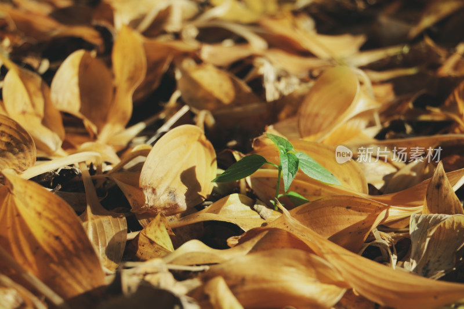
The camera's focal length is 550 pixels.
Next: overall length of the young sprout. Measure in m. -> 0.079 metres
Could you tell me how long the small green leaflet at (241, 168) is in the real world, in m? -> 0.036 metres
I'd like the real length of the dry fallen leaf at (124, 79), please. Measure in m. -> 0.087 metres
Ignore everything else; how wide is the sunlit leaf at (178, 171), in m? -> 0.048 metres
Compare the depth of the curled dry leaf at (238, 248) and the dry fallen leaf at (124, 79). Which is farther? -> the dry fallen leaf
Checking: how far is the sunlit leaf at (178, 171) from my camera right now, in m? -> 0.367 metres
